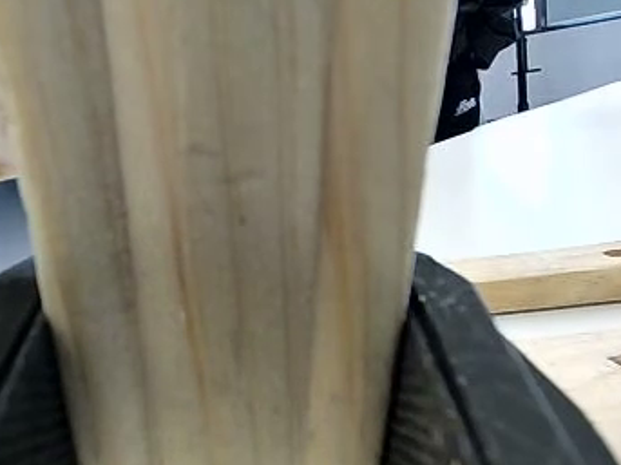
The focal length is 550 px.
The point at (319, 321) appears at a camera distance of 6.6 centimetres.
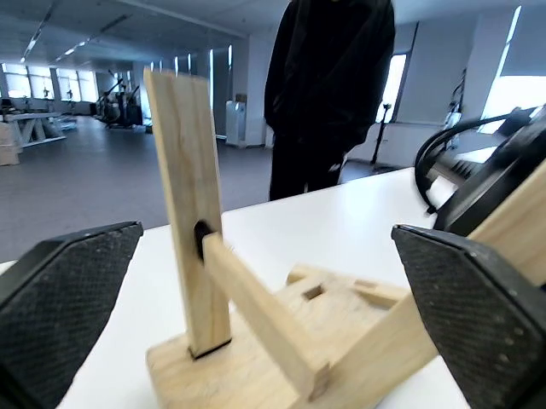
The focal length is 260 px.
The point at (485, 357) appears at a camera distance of 5.5 centimetres.
